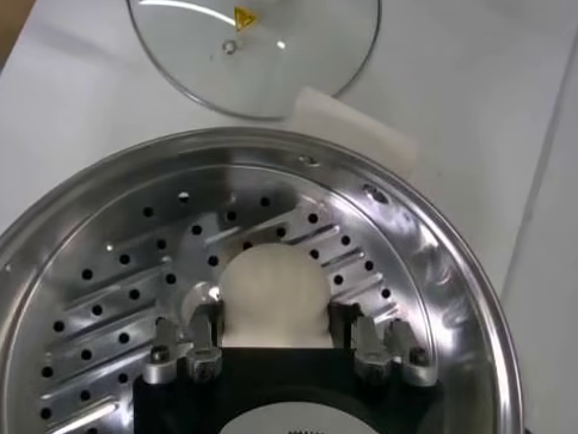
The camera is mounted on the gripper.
Compute the depth of pixel (262, 224) in camera coordinates. Round it. Use a full sentence.
In this image, the depth of pixel (262, 224) is roughly 0.27 meters.
What's the camera's distance to pixel (374, 231)? Round it. Use a full sentence.
Pixel (374, 231) lies at roughly 0.27 meters from the camera.
Work out how far pixel (250, 230) is from the camera's viewpoint. Round it. Use a full sentence.
Measured from the camera, pixel (250, 230) is 0.27 meters away.
Please compare pixel (509, 71) and pixel (326, 195) and say which is nearer to the camera. Use a full sentence.
Comparing pixel (509, 71) and pixel (326, 195), the smaller distance from the camera belongs to pixel (326, 195).
Would you say pixel (280, 270) or pixel (326, 230) is farther from the camera? Use a full sentence.
In this photo, of pixel (280, 270) and pixel (326, 230), the more distant one is pixel (326, 230).
Give the 3D distance separating pixel (326, 195) and pixel (374, 231). Round it. Use a full sentence.
The straight-line distance between pixel (326, 195) and pixel (374, 231) is 0.04 meters.
